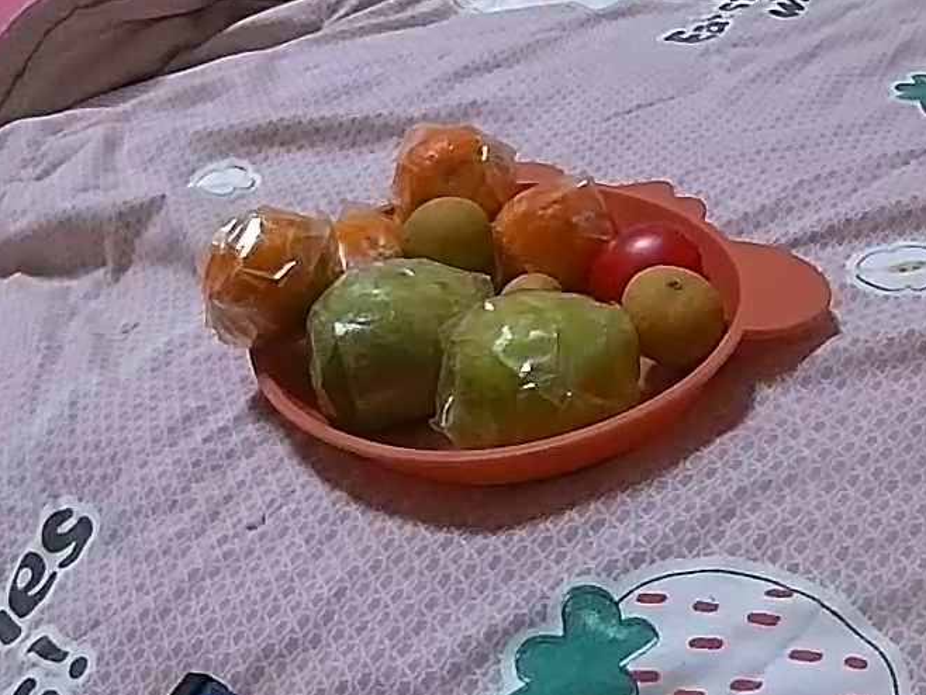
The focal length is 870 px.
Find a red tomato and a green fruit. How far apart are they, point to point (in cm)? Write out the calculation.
Red tomato: at (653, 244), depth: about 23.9 cm
Green fruit: at (451, 231), depth: about 23.9 cm
Difference across the image: about 5.8 cm
Depth difference = 23.9 - 23.9 = 0.0 cm
Total distance = sqrt(difference across the image^2 + depth difference^2) = sqrt(5.8^2 + 0.0^2) = 5.8 cm
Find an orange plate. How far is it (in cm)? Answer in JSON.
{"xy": [771, 294], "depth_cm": 21.9}
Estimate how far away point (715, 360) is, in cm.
19.7
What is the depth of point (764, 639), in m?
0.17
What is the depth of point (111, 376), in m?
0.25
